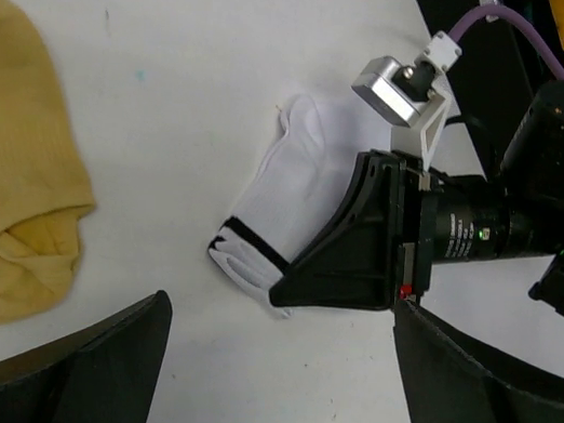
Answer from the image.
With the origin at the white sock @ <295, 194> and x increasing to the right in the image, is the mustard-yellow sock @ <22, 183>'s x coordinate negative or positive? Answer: negative
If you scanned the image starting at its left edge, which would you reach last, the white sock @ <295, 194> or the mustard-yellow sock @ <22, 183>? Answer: the white sock
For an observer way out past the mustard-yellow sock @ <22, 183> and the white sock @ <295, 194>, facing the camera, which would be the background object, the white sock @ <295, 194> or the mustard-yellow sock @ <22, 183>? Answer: the mustard-yellow sock
